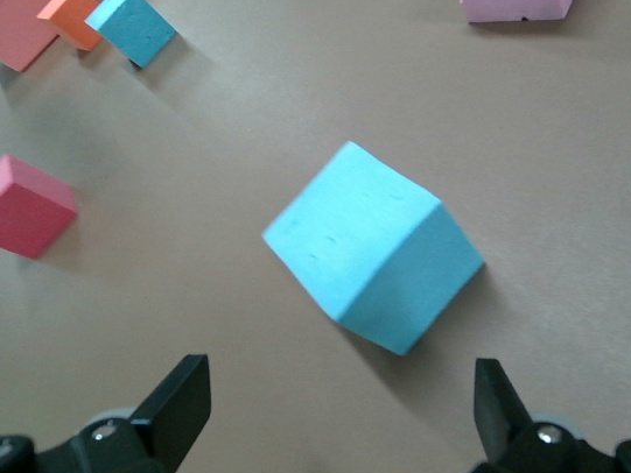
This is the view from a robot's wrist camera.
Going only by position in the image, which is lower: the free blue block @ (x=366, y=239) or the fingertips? The fingertips
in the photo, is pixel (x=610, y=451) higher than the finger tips No
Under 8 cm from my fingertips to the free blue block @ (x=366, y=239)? Yes
